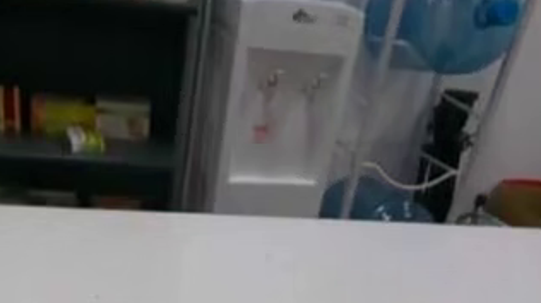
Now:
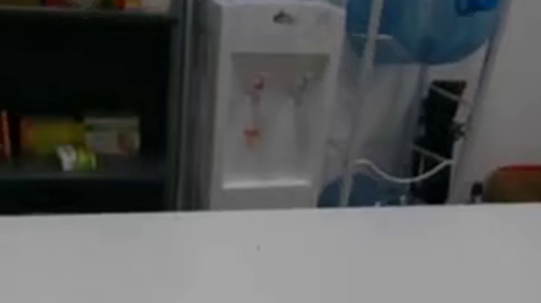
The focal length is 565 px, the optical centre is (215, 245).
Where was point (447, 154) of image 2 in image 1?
[454, 164]
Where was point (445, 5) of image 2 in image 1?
[465, 16]
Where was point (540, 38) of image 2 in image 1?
out of view
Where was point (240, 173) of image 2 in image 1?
[247, 168]
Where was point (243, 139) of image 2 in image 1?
[253, 134]
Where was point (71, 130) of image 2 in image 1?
[81, 112]
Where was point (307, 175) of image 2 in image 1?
[313, 175]
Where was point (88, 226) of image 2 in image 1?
[102, 222]
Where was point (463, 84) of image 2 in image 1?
[475, 95]
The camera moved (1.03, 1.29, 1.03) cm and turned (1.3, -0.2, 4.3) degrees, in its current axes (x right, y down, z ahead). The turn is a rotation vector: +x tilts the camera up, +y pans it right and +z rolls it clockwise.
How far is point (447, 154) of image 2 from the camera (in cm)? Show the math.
Match in image 1: (454, 164)
Lens distortion: small
Without the rotation = (454, 164) rotated by (-1.3, 0.2, -4.3) degrees = (449, 159)
Parallax in y = 159 − 154 = 5 px, too small to triangulate
Depth by eye ≈ 165.7 cm
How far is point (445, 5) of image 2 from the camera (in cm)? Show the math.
Match in image 1: (465, 16)
Lens distortion: small
Without the rotation = (465, 16) rotated by (-1.3, 0.2, -4.3) degrees = (448, 12)
Parallax in y = 12 − 5 = 7 px, too small to triangulate
Depth by eye ≈ 125.4 cm
